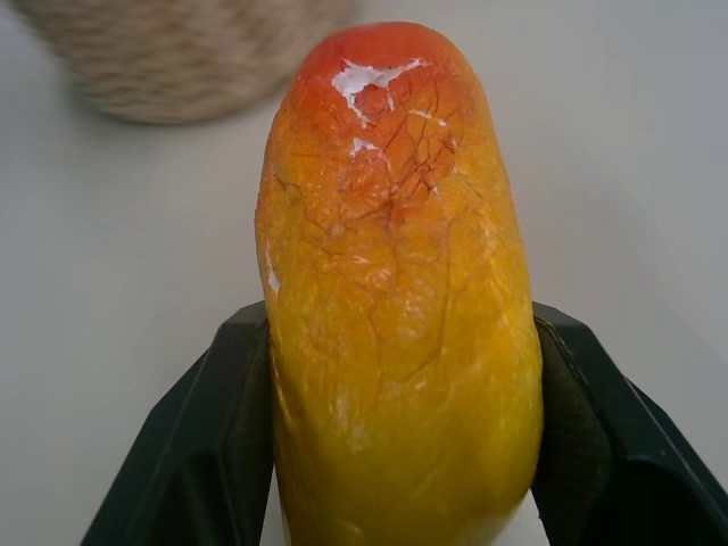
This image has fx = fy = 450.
Q1. Please determine how far apart point <372, 188> and point <461, 334> are. Use inches.
A1. around 1.0 in

Q2. Between point <321, 424> and point <315, 76>, how far is it (inches)?
A2. around 2.3 in

Q3. Distance of point <296, 404> from the lens (inches)?
A3. around 2.5 in

Q4. Has point <461, 334> got more than 1.5 in of space between it and the camera? (yes/no)
A4. yes

Q5. What's the distance between point <332, 316> and point <296, 404> (inches)?
A5. around 0.5 in

Q6. Estimate the camera's range to point <372, 188>. Use inches.
A6. around 2.7 in

